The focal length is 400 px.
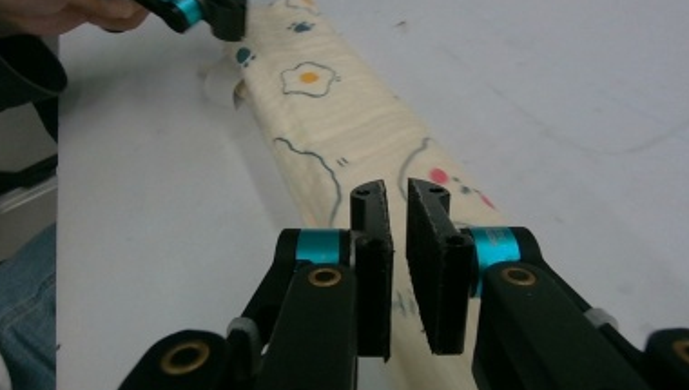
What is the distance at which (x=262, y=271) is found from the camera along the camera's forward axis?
0.19m

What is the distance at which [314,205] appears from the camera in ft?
0.61

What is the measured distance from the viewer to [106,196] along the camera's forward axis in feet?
0.82

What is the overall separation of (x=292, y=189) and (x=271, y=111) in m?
0.05

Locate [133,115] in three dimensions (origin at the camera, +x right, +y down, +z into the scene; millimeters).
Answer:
(-156, -59, 294)

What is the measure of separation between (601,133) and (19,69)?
0.39 m

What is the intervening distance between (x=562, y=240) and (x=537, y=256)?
0.09 meters

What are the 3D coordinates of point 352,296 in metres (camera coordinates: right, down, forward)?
(0.001, 0.016, 0.062)

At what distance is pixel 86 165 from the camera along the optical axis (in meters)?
0.28

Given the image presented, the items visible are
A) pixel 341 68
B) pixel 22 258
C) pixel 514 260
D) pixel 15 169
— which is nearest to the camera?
pixel 514 260

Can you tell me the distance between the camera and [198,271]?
0.20m

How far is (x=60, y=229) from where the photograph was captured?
244mm

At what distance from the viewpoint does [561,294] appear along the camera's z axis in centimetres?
6.1

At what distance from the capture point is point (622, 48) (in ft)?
0.67

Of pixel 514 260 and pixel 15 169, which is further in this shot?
pixel 15 169

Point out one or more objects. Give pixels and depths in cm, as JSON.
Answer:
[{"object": "cloth", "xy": [334, 118], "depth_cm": 20.7}]

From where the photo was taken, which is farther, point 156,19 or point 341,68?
point 156,19

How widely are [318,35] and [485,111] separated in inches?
4.82
